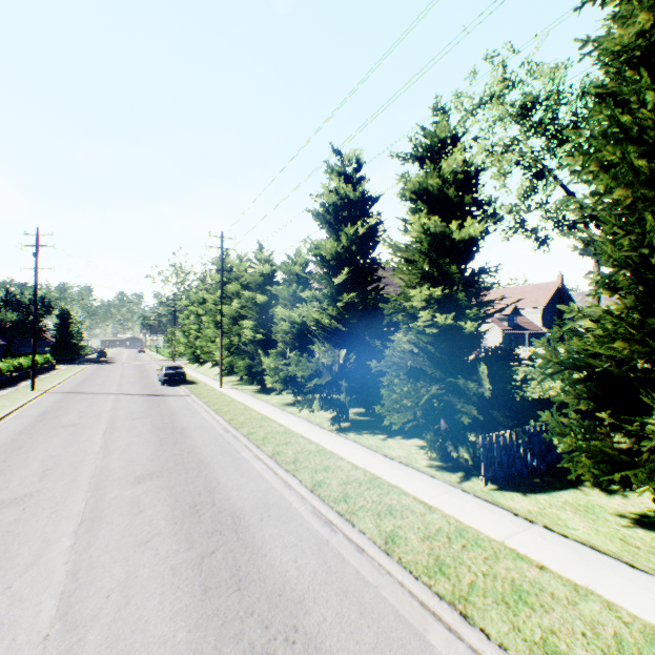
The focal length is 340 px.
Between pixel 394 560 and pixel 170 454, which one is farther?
pixel 170 454

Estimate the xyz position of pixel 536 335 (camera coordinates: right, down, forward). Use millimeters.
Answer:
(30730, 1162, 49608)

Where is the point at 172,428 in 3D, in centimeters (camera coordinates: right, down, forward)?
(-646, 421, 1407)

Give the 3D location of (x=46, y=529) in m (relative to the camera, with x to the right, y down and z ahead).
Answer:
(-5.44, 3.90, 6.51)

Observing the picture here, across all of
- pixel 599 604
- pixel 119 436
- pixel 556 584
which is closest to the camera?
pixel 599 604

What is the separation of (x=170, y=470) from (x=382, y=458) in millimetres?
6086

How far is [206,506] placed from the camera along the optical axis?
744 centimetres

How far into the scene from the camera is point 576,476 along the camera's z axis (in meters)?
8.66

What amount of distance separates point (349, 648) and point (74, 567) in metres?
4.57

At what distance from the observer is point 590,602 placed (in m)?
4.56

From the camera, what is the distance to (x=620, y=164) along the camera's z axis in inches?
218

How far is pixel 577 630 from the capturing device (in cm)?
414

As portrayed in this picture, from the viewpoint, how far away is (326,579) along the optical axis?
5164mm

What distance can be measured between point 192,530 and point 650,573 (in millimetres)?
7592

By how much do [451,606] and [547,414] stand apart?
4.15 metres

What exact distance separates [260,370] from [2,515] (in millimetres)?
17408

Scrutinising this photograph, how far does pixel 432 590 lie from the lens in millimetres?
4792

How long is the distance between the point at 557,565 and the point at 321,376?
379 inches

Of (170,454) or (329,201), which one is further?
(329,201)

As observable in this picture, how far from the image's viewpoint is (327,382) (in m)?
14.9

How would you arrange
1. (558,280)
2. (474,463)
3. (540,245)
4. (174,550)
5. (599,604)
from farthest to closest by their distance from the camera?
(558,280), (540,245), (474,463), (174,550), (599,604)

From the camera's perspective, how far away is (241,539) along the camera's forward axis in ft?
20.3

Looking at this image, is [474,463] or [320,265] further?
[320,265]
